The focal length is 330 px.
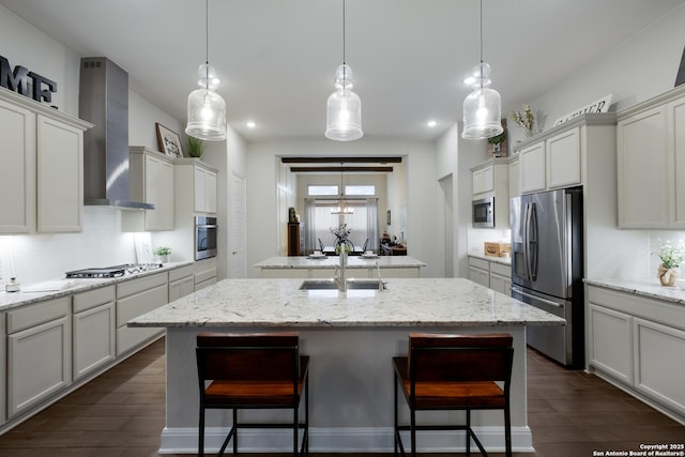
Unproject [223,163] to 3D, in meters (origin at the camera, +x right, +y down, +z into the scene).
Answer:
(-1.96, -1.07, 5.45)

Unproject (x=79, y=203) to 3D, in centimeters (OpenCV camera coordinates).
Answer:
(-234, -22, 296)

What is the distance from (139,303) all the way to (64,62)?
8.05ft

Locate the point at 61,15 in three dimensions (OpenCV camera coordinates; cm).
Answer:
(-229, -174, 271)

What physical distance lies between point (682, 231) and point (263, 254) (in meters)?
5.77

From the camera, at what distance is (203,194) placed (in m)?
4.90

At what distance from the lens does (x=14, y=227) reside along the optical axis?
2346 millimetres

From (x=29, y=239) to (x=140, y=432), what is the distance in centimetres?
194

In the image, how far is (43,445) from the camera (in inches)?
80.7

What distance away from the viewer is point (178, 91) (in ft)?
13.8

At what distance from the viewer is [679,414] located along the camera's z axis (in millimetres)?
2236

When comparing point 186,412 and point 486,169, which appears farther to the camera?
point 486,169

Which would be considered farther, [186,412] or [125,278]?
[125,278]

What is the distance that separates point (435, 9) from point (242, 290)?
266cm

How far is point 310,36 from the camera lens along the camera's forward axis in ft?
9.91

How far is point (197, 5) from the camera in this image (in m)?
2.58

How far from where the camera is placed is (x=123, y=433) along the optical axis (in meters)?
2.16

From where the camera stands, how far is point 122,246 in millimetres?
4008

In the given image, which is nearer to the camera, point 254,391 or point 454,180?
point 254,391

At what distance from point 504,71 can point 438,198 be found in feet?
9.89

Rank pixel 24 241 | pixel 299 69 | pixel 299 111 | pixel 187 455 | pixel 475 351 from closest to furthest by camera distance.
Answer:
pixel 475 351 < pixel 187 455 < pixel 24 241 < pixel 299 69 < pixel 299 111

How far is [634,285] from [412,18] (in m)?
2.81

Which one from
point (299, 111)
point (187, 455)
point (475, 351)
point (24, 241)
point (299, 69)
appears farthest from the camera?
point (299, 111)
